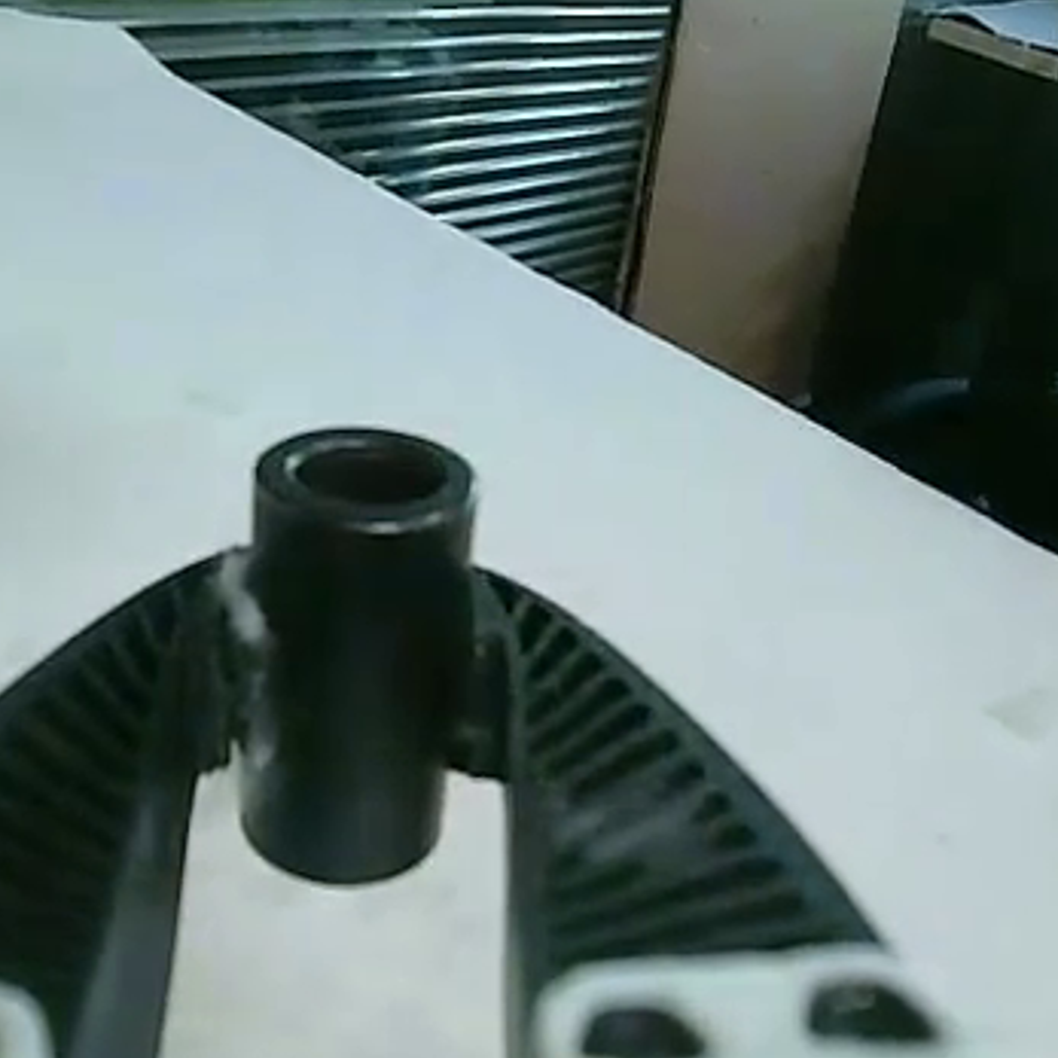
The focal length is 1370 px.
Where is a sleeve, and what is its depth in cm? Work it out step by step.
Pixel: (361, 647)
Edge pixels: (332, 428), (379, 880)
Span in pixels = sqrt((379 - 332)^2 + (880 - 428)^2) = 454 px
Physical span: about 4.1 cm
Distance from the camera = focal length * physical span / span in pixels = 1370 * 4.1 / 454 = 12.4 cm
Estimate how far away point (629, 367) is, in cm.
51.4
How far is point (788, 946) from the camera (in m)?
0.08
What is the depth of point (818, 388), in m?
1.52
